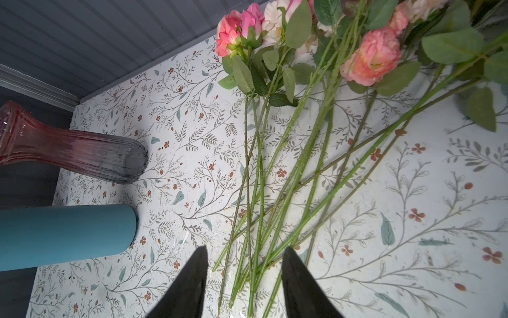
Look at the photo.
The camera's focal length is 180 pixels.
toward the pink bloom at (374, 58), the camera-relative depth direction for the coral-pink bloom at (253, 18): closer
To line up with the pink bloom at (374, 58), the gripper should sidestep right.
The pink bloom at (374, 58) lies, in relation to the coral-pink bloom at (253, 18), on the right side of it in the image.
